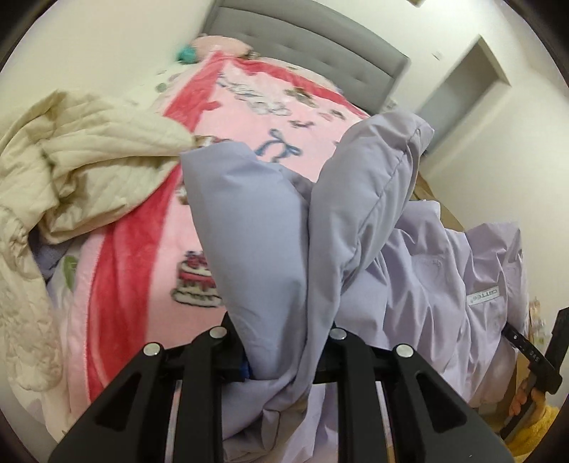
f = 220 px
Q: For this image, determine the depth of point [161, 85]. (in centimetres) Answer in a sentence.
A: Point [161, 85] appears at a camera distance of 65.0 cm.
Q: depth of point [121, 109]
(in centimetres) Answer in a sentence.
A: The camera sees point [121, 109] at a depth of 25.2 cm.
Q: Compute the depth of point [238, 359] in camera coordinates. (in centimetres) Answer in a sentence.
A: Point [238, 359] sits 6.7 cm from the camera.
